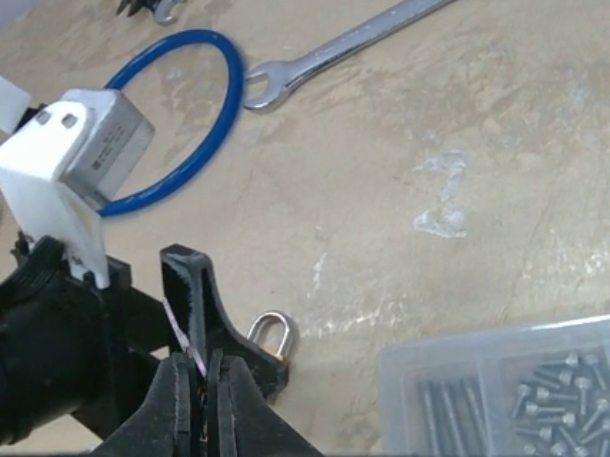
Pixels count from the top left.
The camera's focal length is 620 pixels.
Now find how far the point at [39, 402] is from the point at [386, 42].
[A] 56.6 cm [B] 93.2 cm [C] 20.9 cm [D] 34.4 cm
D
How far apart, point to point, are the point at [317, 9] and the point at [422, 169]?
[A] 18.4 cm [B] 9.5 cm
A
Distance of the point at [327, 343] from camera < 30 cm?
[A] No [B] Yes
A
depth check: the point at [39, 402] beyond the point at [422, 169]?
[A] Yes [B] No
B
